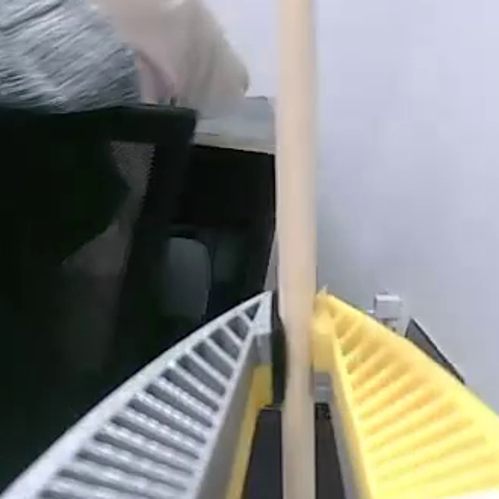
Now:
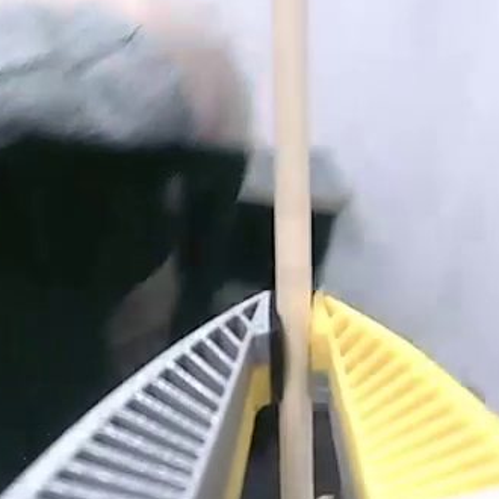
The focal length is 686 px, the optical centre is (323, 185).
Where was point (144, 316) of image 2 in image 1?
[90, 280]
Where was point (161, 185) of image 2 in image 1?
[103, 148]
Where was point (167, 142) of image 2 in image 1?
[108, 106]
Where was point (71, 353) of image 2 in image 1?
[16, 318]
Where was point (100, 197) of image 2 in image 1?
[40, 162]
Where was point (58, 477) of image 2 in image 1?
on the gripper
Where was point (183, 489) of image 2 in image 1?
on the gripper
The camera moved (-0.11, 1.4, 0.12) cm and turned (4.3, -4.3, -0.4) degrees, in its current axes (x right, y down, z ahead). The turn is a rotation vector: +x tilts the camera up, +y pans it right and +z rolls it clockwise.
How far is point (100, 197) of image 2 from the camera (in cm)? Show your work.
Same point in image 1: (40, 162)
Lens distortion: small
With the camera's turn undone = (40, 162) rotated by (-4.3, 4.3, 0.4) degrees = (98, 212)
Disparity in y = 212 - 197 = 15 px
Pixels from centre = 212 - 185 = 27 px
Depth = (focal length * move down - pixels from centre * move ahead) / disparity = (686 * 1.4 - 27 * 0.12) / 15 = (960.4 - 3.24) / 15 = 957.16 / 15 = 63.8 cm
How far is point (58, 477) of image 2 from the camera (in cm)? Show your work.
Same point in image 1: it moves with the camera, so can't triangulate
Estimated depth ≈ 8.3 cm
